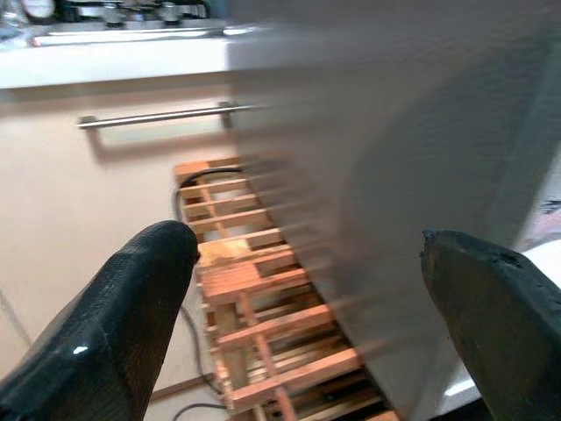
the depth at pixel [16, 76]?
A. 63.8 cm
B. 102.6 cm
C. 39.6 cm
C
